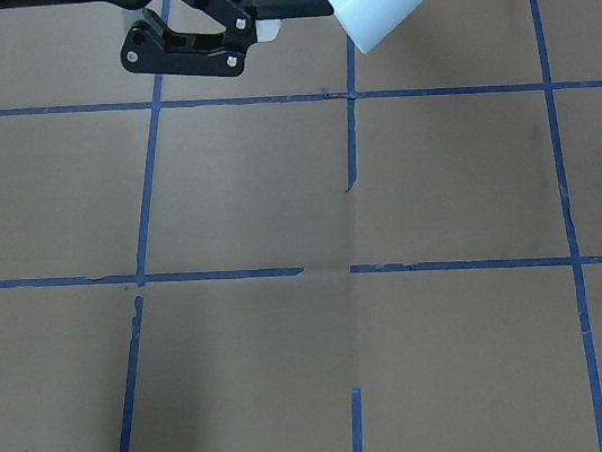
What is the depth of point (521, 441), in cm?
79.5
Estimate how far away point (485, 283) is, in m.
0.87
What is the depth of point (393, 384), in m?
0.83
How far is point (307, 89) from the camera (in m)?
0.99
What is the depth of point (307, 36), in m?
1.03
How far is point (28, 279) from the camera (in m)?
0.90
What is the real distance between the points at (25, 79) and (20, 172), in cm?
14.6
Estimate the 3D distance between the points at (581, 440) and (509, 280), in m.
0.18
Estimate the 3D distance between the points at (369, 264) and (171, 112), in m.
0.33
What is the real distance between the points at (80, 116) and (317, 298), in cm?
39.8
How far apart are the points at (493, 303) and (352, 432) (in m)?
0.21
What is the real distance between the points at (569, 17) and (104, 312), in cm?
68.3
